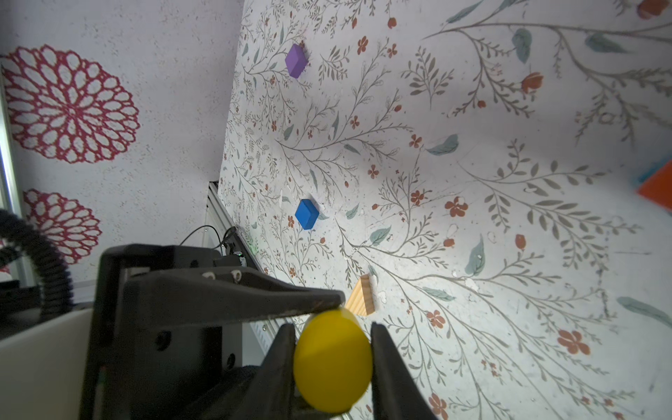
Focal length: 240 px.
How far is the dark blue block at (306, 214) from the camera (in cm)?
33.6
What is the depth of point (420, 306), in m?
0.223
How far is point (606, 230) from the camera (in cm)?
13.7
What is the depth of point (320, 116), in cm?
32.4
